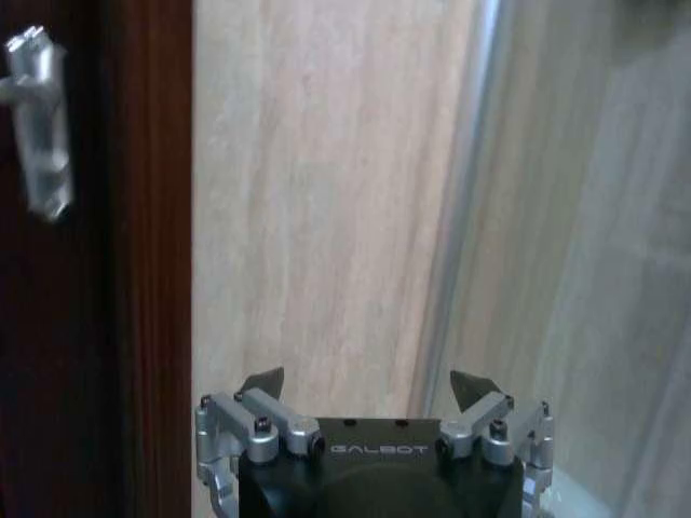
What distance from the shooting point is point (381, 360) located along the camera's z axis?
2.329 feet

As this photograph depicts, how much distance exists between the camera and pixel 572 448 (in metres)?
0.58

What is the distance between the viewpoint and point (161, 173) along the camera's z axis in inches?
14.69

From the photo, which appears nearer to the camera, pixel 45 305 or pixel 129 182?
pixel 129 182

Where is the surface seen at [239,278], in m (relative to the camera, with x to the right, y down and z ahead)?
(-0.148, 0.015, 0.471)

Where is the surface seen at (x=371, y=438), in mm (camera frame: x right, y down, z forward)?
(9, 51, 138)

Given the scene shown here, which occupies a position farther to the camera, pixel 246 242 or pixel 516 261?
pixel 516 261

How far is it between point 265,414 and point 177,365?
0.34 m

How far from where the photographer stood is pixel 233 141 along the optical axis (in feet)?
1.40

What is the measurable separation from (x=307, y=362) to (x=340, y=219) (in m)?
0.18

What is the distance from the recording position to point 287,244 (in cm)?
50.7

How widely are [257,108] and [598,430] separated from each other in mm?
621

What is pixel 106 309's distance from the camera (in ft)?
1.42

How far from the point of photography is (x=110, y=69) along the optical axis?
36.2cm

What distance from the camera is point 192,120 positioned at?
1.238ft

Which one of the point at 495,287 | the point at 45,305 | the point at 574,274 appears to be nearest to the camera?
the point at 45,305

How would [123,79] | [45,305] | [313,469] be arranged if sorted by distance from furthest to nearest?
1. [45,305]
2. [123,79]
3. [313,469]

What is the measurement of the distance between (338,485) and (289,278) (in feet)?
1.37

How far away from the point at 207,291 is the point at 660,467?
25.93 inches

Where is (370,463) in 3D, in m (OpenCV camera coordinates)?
(0.008, 0.053, 0.126)

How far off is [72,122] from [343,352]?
453mm

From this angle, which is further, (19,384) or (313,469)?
(19,384)

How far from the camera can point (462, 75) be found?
2.179 ft
